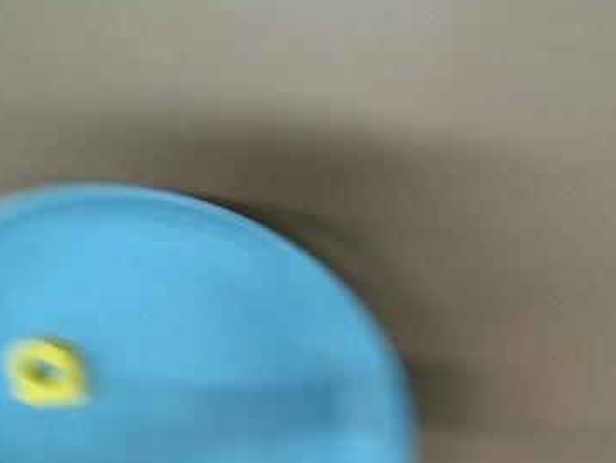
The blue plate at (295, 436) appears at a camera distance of 25.3 cm.
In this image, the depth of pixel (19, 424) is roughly 25.3 cm.
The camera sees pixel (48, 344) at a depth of 24.2 cm.
